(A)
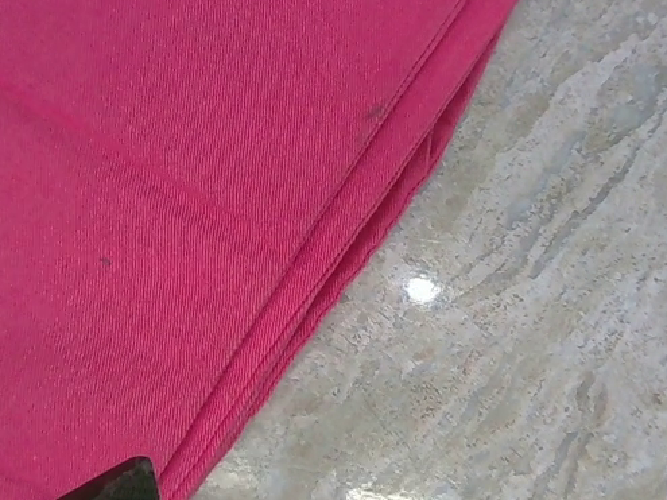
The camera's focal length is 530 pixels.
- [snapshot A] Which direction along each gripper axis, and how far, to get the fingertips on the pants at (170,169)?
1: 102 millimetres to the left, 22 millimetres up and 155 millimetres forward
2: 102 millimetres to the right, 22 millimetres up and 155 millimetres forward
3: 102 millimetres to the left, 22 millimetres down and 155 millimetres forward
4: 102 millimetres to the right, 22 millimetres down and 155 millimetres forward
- 1: 102 millimetres to the left, 22 millimetres up and 155 millimetres forward
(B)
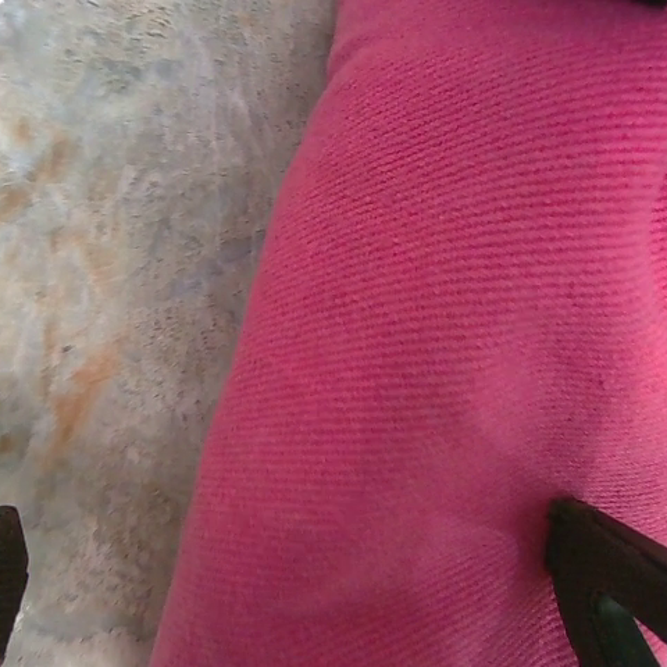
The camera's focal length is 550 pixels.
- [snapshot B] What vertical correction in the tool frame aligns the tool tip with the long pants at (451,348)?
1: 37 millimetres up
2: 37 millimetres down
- 1: 37 millimetres up
